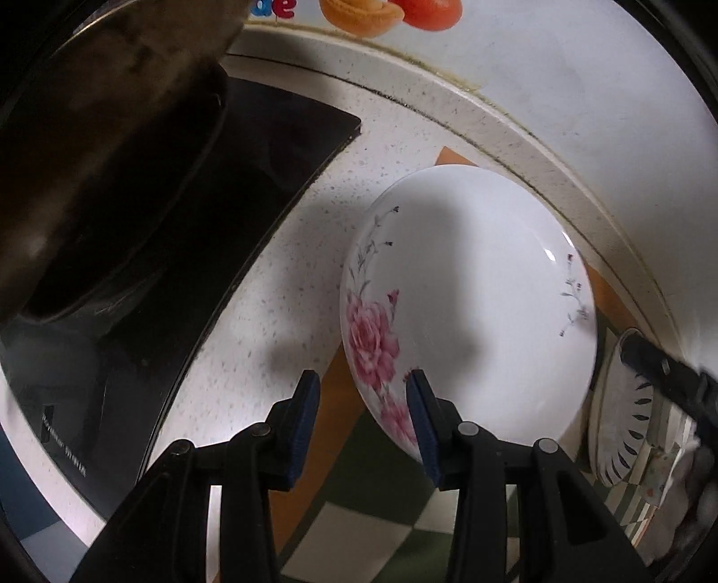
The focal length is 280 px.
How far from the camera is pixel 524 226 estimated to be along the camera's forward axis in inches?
9.09

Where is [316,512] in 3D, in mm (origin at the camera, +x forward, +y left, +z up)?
(162, 34, -156)

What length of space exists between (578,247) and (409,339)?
10.72 inches

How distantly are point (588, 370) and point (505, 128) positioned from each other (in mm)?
275

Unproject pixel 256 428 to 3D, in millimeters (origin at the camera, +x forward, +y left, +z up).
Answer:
(76, 33, -39)

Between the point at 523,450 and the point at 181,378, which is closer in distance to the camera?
the point at 523,450

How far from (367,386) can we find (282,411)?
0.240ft

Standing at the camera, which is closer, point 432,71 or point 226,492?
point 226,492

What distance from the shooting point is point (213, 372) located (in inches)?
6.76

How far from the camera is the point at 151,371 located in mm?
156

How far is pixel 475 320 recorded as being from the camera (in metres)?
0.21

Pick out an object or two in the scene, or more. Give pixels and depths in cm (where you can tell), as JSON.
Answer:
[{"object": "black cooktop", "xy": [251, 202], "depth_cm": 19.7}, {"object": "pink rose", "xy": [372, 342]}, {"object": "dark wok", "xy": [90, 157]}, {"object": "green checked mat", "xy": [359, 516], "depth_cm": 16.7}, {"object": "blue-leaf plate", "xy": [624, 431]}]

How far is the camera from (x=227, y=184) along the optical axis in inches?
7.58

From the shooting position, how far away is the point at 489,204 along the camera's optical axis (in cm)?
22.5

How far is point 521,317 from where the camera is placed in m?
0.22

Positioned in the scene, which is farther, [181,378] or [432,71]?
[432,71]

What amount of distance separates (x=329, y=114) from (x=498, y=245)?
8.40 inches

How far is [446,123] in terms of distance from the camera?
0.898ft
